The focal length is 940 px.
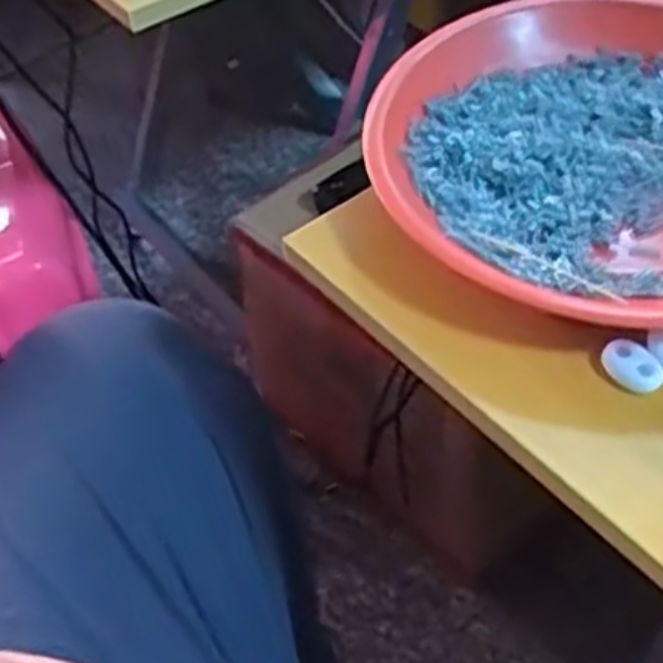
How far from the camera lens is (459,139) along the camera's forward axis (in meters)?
0.378

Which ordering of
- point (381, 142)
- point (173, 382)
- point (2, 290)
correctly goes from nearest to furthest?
1. point (381, 142)
2. point (173, 382)
3. point (2, 290)

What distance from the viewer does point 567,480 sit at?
11.40 inches

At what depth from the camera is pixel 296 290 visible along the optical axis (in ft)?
2.610

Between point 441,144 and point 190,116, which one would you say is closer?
point 441,144

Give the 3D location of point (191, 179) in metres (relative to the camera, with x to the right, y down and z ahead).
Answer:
(-0.184, -0.200, 1.263)

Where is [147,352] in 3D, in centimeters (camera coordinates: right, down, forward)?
(-9.1, 1.1, 47.0)

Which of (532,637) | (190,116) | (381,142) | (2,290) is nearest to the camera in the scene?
(381,142)

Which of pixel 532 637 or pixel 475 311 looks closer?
pixel 475 311

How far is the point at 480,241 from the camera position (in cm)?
33.6

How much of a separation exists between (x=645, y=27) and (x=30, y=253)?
0.478m

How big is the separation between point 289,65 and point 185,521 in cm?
95.3

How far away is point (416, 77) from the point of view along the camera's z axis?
15.64 inches

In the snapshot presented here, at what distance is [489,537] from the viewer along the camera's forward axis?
851 millimetres

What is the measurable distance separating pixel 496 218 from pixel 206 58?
37.80 inches

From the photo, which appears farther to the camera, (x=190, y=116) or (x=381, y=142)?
(x=190, y=116)

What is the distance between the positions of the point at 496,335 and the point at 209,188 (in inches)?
38.28

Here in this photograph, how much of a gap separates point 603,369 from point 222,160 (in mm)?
1011

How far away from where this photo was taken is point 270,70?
128.9cm

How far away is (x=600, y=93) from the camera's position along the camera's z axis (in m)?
0.399

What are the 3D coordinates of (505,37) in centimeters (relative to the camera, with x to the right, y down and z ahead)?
(7.6, -12.8, 41.1)

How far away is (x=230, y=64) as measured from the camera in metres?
1.263

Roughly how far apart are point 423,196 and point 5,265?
451 millimetres
